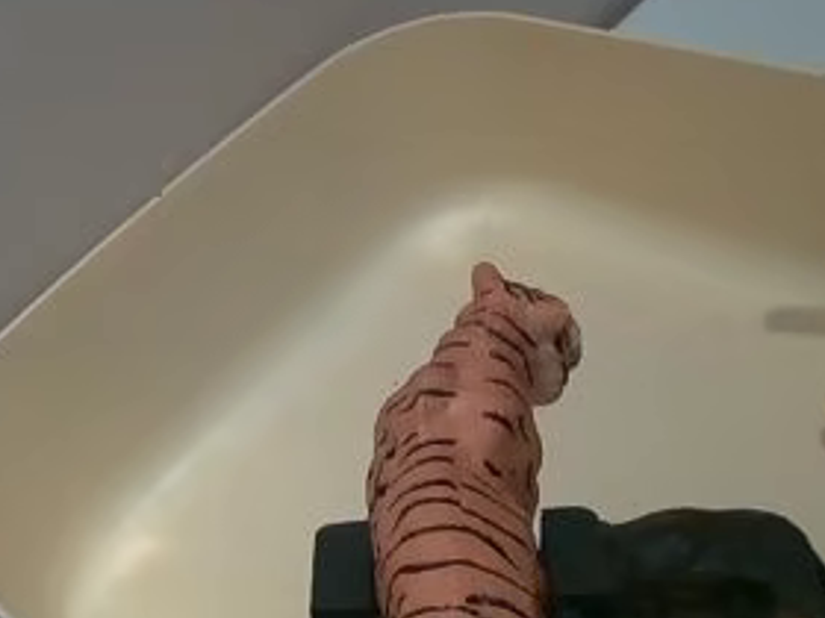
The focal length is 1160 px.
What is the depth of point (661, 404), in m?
0.345
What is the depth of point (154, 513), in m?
0.344
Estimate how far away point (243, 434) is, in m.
0.362
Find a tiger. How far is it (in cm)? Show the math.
Pixel: (467, 516)
Opposite edges: (371, 528), (536, 533)
Apparent span = sqrt((536 - 371)**2 + (533 - 528)**2) = 165 px
Real span ~ 2.3 cm
Depth = focal length * real span / apparent span = 1160 * 2.3 / 165 = 16.2 cm
